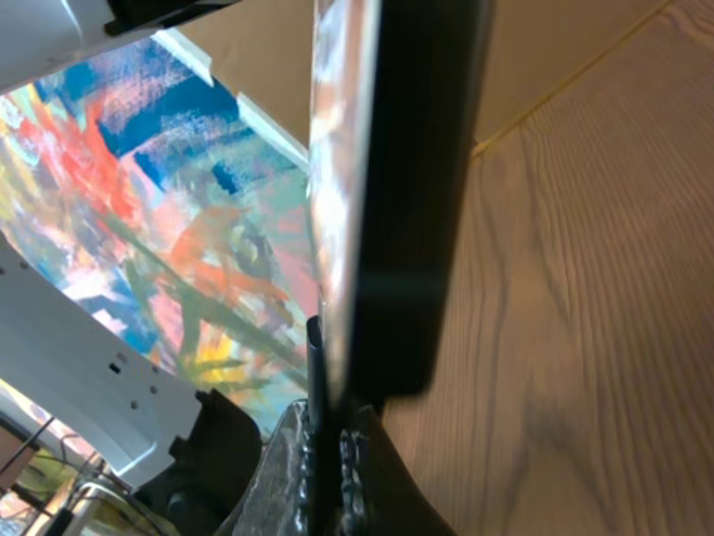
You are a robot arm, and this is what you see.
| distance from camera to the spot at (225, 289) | 1.053m |
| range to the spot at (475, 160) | 0.731m |
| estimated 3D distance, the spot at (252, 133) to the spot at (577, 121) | 0.499m |
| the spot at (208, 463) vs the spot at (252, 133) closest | The spot at (208, 463) |
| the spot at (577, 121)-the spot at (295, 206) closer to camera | The spot at (577, 121) |
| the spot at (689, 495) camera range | 0.234m |
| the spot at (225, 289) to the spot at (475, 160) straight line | 0.604m |
